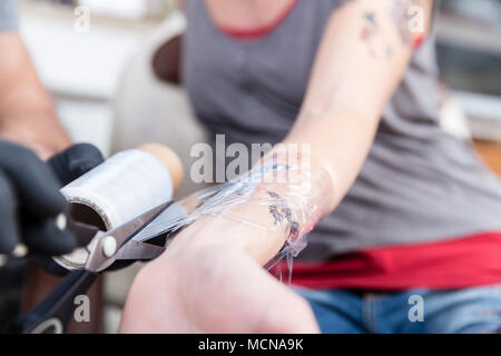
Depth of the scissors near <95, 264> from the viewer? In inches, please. about 20.9 in
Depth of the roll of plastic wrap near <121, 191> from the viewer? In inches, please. about 22.4 in
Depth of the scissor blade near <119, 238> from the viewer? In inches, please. about 21.5 in
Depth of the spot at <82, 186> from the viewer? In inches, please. about 21.9 in
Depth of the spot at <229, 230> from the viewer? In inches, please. about 21.8 in
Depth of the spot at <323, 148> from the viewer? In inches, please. about 26.9 in
